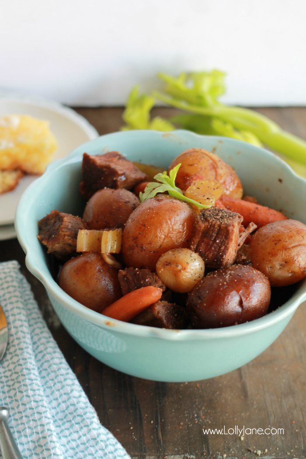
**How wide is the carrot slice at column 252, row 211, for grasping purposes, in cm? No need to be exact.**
About 2 centimetres

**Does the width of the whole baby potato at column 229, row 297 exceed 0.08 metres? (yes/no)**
No

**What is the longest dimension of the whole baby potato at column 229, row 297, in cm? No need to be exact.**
About 6 centimetres

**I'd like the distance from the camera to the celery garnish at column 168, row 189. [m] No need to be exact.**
About 0.51 metres

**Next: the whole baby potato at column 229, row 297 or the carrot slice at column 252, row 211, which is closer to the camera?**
The whole baby potato

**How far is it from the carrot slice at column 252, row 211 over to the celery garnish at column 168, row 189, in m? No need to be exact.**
About 0.08 metres

